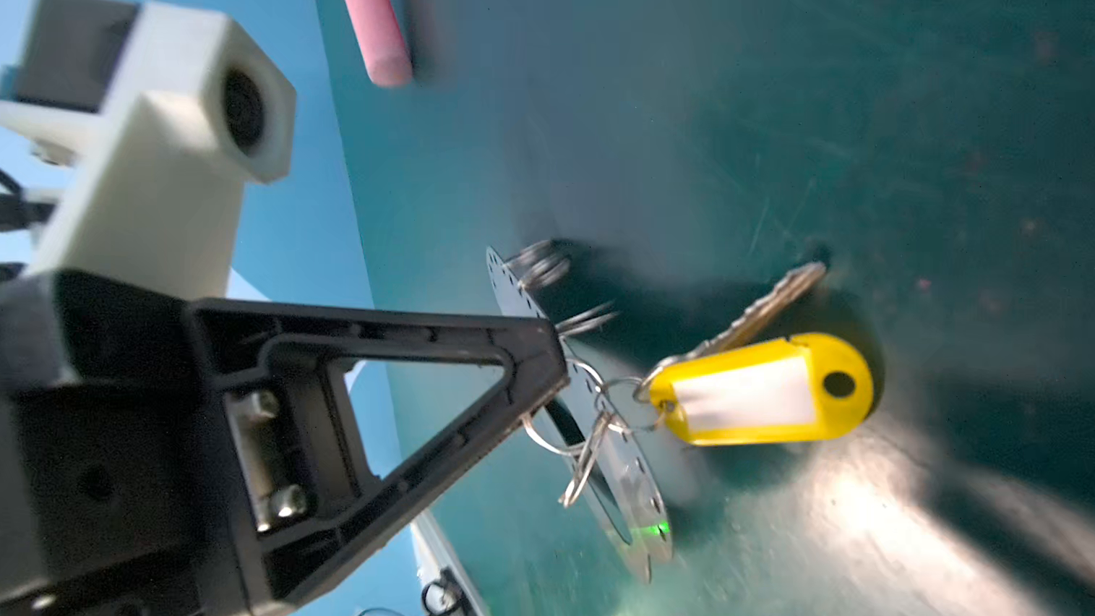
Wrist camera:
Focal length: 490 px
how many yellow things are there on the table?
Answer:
there's just one.
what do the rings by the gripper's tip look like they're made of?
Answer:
they look like they're made of shiny metal.
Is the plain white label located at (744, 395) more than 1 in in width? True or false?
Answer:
False.
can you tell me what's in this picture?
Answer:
a black gripper is at a flat metal piece with several rings on it, next to a key with a yellow tag, on a dark green surface with a pink stick-like thing further off.
